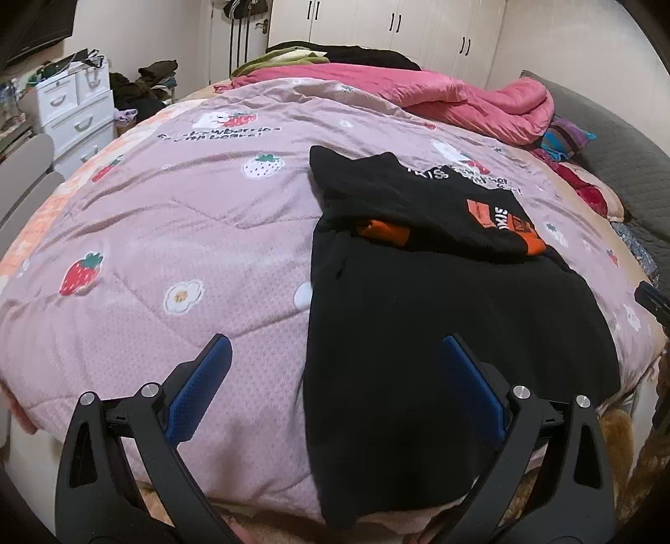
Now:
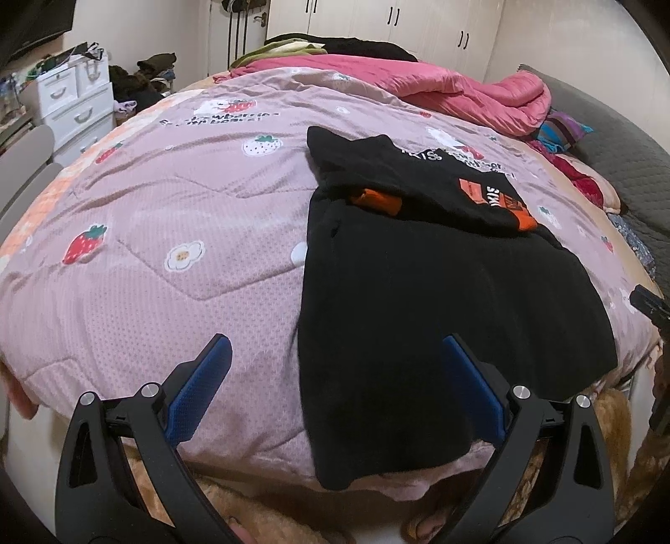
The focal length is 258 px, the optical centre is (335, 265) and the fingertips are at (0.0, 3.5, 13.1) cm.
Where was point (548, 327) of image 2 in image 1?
[554, 358]
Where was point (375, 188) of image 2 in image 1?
[382, 219]
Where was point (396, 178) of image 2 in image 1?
[402, 204]
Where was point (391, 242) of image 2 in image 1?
[399, 281]
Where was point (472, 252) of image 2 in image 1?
[482, 285]
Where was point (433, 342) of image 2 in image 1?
[438, 376]
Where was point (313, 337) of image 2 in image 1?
[319, 390]
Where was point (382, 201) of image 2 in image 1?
[389, 233]
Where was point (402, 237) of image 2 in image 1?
[410, 274]
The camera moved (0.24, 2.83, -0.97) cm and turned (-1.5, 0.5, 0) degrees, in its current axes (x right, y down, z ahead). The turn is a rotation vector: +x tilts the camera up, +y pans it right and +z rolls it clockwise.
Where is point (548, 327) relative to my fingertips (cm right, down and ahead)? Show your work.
In image 1: (554, 358)
Lens distortion: too large to triangulate
Depth by eye ≈ 19.2 cm
Right of the camera ≈ 22.1 cm
Down from the camera ≈ 6.4 cm
Offset = (right, down, depth) − fingertips = (22.1, 6.4, 19.2) − (0.0, 3.5, 13.1) = (22.1, 2.9, 6.1) cm
Would the fingertips close on that exact spot? no
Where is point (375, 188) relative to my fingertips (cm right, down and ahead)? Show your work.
In image 1: (382, 219)
Lens distortion: too large to triangulate
Depth by eye ≈ 26.0 cm
Right of the camera ≈ 4.2 cm
Down from the camera ≈ -8.1 cm
Offset = (right, down, depth) − fingertips = (4.2, -8.1, 26.0) − (0.0, 3.5, 13.1) = (4.2, -11.6, 12.9) cm
Would the fingertips close on that exact spot? no
